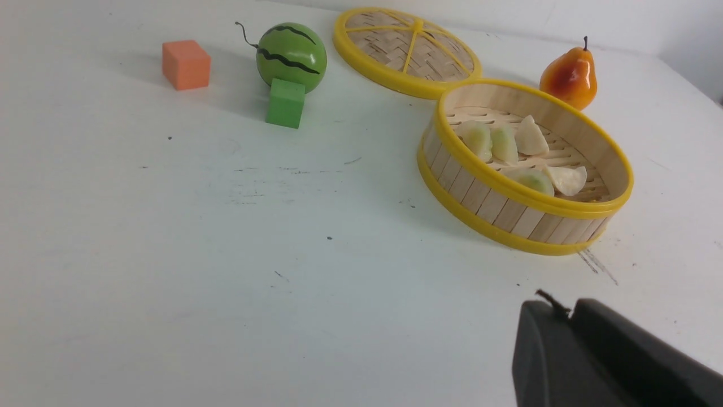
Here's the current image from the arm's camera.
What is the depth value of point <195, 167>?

17.9 inches

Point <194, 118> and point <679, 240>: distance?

21.8 inches

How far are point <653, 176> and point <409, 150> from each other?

14.3 inches

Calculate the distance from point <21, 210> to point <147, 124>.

5.6 inches

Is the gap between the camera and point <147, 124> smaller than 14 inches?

no

